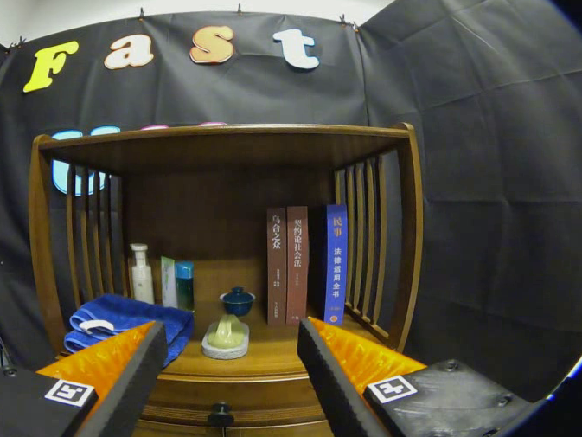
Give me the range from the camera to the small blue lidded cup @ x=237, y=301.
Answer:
558 millimeters
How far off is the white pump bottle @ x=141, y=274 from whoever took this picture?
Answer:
523 millimeters
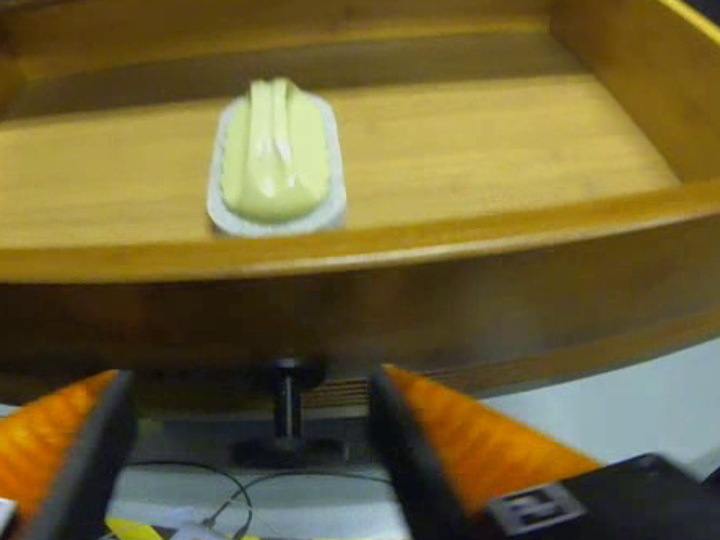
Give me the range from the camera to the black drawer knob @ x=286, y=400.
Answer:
152 millimeters
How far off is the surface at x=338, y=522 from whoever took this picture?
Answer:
290 millimeters
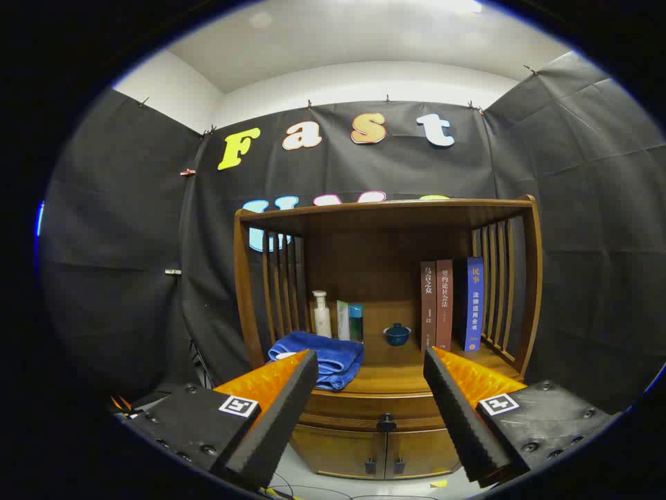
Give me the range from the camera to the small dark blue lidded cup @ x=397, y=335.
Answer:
543 millimeters
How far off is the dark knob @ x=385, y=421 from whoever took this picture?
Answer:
299 millimeters
